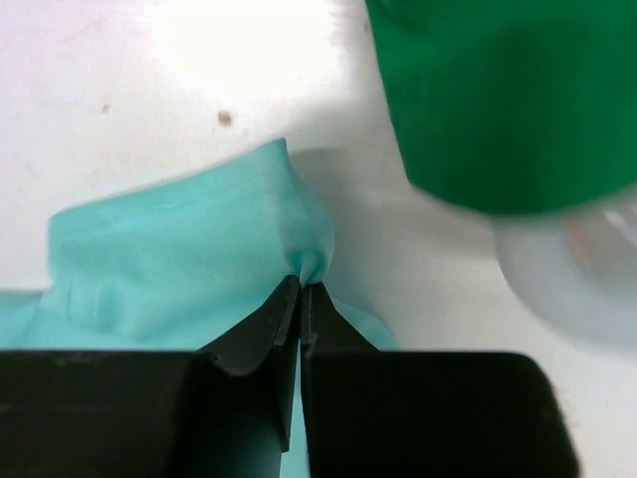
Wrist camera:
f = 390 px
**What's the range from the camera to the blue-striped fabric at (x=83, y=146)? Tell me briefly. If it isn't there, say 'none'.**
none

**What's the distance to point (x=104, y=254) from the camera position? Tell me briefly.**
About 19.8cm.

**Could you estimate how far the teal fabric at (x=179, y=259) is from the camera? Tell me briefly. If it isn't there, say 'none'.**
The depth is 19.4cm.

